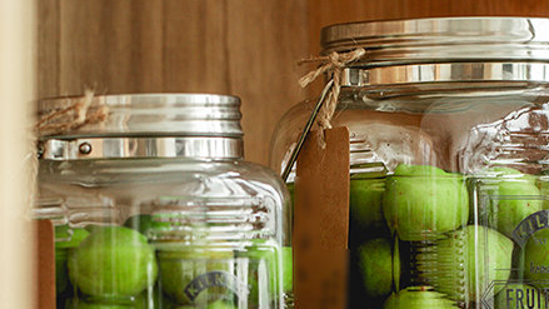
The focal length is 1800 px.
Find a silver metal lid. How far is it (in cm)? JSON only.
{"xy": [455, 40], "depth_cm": 94.4}
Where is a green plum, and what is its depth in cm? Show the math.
Position in the image: (467, 263)
Edges: (418, 270), (512, 255)
Span in pixels = sqrt((512 - 418)^2 + (270 - 255)^2) = 95 px
Physical span: about 4.8 cm
Distance from the camera = focal length * physical span / span in pixels = 1800 * 4.8 / 95 = 90.9 cm
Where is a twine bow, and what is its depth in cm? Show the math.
Position in the image: (330, 86)
Edges: (320, 146), (338, 51)
Span in pixels = sqrt((338 - 320)^2 + (146 - 51)^2) = 97 px
Physical span: about 5.1 cm
Distance from the camera = focal length * physical span / span in pixels = 1800 * 5.1 / 97 = 94.6 cm
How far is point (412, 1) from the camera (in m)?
1.190
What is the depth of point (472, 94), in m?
0.946
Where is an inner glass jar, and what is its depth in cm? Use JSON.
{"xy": [488, 222], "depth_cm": 91.8}
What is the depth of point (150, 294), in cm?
86.5
